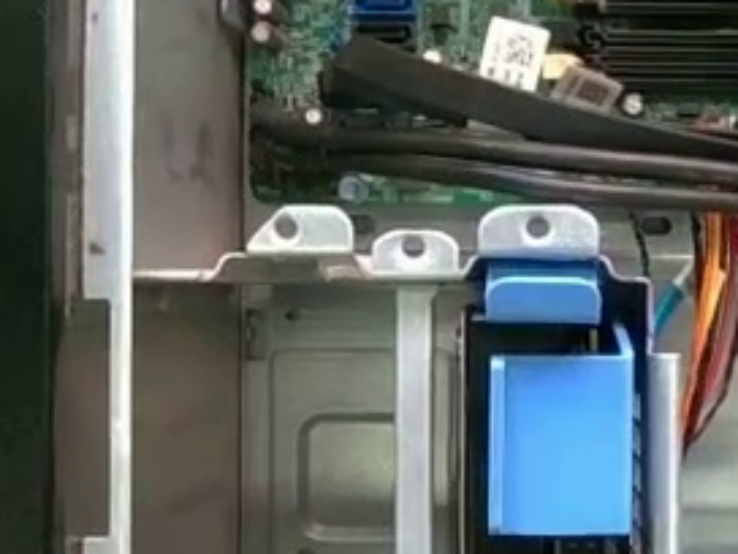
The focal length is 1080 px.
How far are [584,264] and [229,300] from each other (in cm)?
16.1

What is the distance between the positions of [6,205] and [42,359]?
0.067 feet

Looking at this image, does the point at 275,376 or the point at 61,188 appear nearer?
the point at 61,188

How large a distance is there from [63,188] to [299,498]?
0.592 ft

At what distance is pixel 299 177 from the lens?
0.30m

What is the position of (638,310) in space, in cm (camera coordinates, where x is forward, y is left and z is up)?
(16.2, -4.2, -0.5)

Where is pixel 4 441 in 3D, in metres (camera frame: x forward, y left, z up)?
(0.146, 0.046, -0.021)

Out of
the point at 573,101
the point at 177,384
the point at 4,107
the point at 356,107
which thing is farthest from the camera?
the point at 356,107

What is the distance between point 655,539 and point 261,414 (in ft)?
0.56

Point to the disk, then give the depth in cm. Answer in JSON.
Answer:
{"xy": [560, 425], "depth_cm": 15.2}

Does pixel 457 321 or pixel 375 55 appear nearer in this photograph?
pixel 457 321

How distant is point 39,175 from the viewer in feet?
0.48

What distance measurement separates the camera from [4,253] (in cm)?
14.6

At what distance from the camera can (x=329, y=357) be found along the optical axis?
1.020ft

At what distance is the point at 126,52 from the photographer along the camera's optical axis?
0.499 ft

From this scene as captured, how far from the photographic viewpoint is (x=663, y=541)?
0.524 feet

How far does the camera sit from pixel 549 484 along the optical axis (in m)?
0.15

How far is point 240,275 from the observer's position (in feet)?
0.55
